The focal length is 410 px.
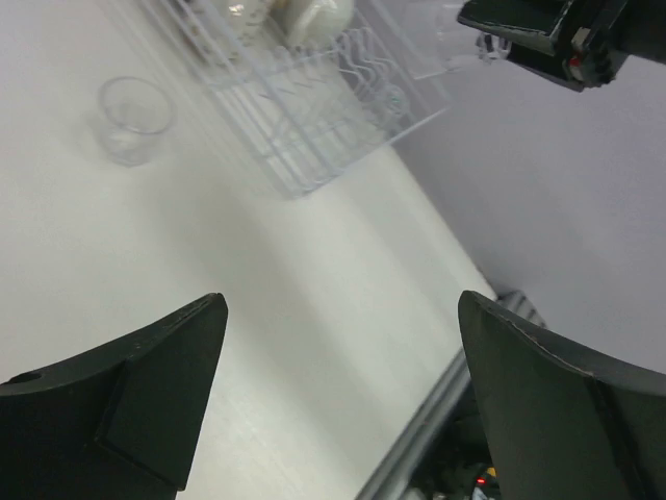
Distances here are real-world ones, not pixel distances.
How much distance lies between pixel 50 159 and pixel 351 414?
0.398 metres

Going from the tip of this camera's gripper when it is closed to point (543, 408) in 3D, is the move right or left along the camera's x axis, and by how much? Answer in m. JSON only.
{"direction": "right", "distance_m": 0.043}

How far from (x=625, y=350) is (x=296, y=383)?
1.880 feet

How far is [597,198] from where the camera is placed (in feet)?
1.923

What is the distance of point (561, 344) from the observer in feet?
0.303

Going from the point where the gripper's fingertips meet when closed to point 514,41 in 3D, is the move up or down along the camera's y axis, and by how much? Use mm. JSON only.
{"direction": "up", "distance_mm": 164}

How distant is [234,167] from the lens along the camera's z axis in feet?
1.609

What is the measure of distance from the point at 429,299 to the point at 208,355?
49.7cm

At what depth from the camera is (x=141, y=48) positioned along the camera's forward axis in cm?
48.0

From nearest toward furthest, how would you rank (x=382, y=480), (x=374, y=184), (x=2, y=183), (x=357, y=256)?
1. (x=2, y=183)
2. (x=382, y=480)
3. (x=357, y=256)
4. (x=374, y=184)

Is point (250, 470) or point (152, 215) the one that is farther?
point (152, 215)

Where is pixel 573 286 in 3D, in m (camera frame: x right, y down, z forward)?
(0.391, 0.060, 0.670)

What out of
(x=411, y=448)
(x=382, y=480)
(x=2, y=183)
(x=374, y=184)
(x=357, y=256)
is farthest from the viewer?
(x=374, y=184)

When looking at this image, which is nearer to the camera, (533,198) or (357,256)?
(357,256)

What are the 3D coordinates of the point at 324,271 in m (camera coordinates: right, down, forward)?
(-0.018, 0.026, 0.507)

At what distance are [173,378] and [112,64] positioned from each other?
474 millimetres

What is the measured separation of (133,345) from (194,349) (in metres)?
0.025

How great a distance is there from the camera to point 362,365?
48.5 centimetres

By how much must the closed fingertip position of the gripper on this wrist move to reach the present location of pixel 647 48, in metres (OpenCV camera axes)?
(0.184, -0.140, 0.092)

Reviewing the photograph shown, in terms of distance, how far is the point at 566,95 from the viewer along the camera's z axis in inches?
21.68

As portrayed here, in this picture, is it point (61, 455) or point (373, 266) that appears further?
point (373, 266)

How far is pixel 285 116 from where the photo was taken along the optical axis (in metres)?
0.572

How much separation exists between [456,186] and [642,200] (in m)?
0.270

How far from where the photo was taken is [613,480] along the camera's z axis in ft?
0.218

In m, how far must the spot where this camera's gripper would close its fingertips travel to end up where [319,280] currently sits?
0.349

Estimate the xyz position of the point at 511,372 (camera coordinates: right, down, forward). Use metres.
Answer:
(0.044, 0.031, 0.102)

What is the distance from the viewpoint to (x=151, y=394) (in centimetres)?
9.3
